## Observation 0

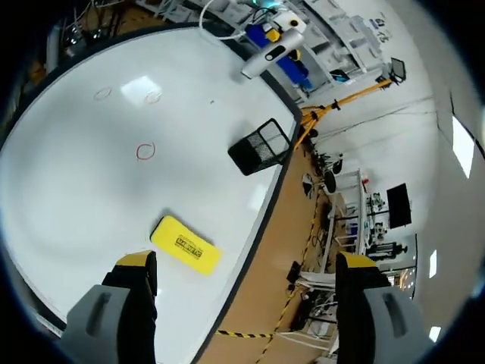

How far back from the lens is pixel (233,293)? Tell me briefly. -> Approximately 26.9 centimeters.
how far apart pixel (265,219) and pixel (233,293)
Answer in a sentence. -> That's roughly 18.6 centimeters.
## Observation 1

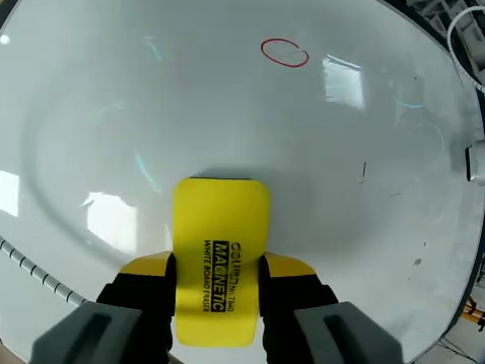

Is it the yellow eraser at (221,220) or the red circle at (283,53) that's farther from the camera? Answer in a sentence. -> The red circle is the more distant one.
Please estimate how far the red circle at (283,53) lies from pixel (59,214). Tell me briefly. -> About 20.9 centimeters.
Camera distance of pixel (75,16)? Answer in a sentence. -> I'd estimate 10.9 centimeters.
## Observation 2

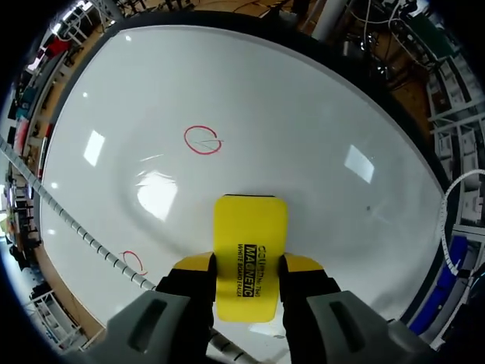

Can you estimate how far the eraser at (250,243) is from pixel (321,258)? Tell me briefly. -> About 8.8 centimeters.
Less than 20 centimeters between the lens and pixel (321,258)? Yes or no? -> Yes.
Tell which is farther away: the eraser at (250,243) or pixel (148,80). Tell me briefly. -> Pixel (148,80), I'd say.
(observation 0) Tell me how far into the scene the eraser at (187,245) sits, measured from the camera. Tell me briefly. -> About 20.8 centimeters.
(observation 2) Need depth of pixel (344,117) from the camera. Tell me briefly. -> 14.5 centimeters.
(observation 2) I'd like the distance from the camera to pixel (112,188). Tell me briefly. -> 14.7 centimeters or so.
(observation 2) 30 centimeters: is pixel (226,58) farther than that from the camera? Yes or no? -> No.
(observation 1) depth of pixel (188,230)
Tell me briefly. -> Depth: 10.9 centimeters.
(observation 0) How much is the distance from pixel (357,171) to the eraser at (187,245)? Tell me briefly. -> Looks like 250.2 centimeters.
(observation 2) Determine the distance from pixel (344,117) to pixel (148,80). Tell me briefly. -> Around 23.7 centimeters.
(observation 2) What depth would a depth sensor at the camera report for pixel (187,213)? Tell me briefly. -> About 14.4 centimeters from the camera.
